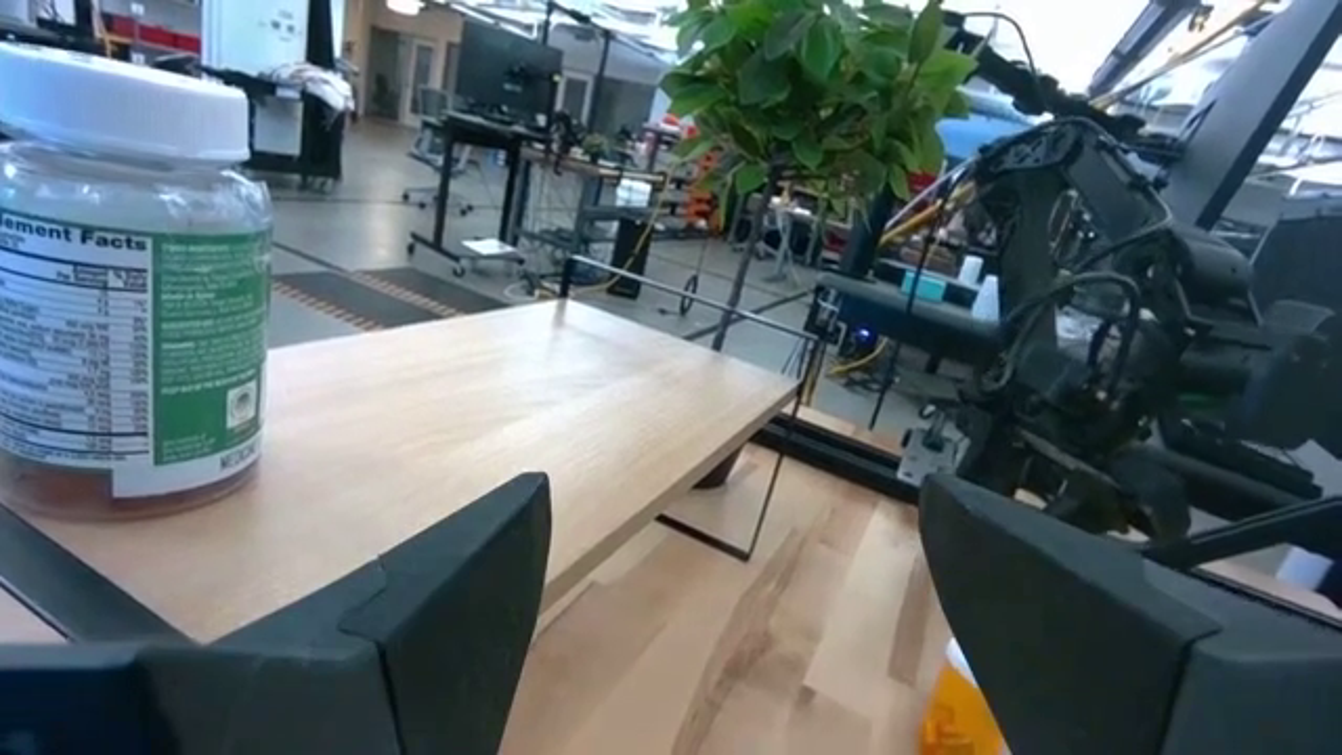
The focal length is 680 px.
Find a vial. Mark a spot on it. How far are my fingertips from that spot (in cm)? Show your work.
Where the fingertips would meet: pixel (740, 502), depth ≈ 11.0 cm
Vial: pixel (133, 217), depth ≈ 15.8 cm
Ahead = object depth - fingertip depth = 15.8 - 11.0 = 4.8 cm
Right of the fingertips ≈ -13.8 cm
Down from the fingertips ≈ -5.8 cm
Straight-line distance = √(ahead² + right² + down²) = √(4.8² + (-13.8)² + (-5.8)²) = 15.7 cm
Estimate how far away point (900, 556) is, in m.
0.570
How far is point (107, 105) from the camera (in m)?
0.153
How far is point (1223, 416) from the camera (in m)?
0.443
